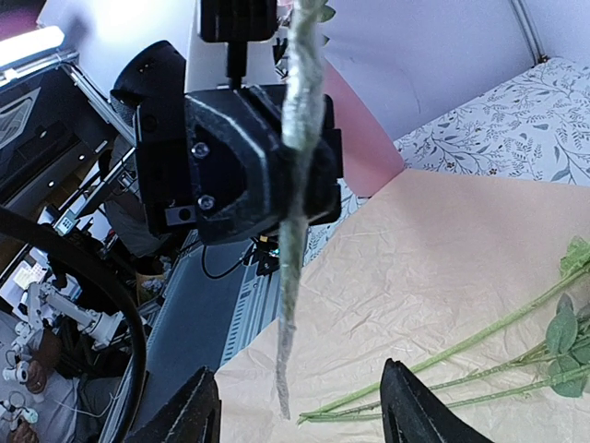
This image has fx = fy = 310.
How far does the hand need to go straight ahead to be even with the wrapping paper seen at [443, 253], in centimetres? around 25.9 centimetres
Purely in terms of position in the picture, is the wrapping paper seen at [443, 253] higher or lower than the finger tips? higher
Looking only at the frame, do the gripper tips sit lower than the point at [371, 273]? yes
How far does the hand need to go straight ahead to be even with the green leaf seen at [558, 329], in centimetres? around 7.3 centimetres
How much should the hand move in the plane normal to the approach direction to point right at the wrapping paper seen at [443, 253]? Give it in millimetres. right by 190 millimetres, down by 111 millimetres
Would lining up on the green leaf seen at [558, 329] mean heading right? yes
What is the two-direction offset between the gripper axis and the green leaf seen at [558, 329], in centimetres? right by 22.7 centimetres, down by 8.2 centimetres
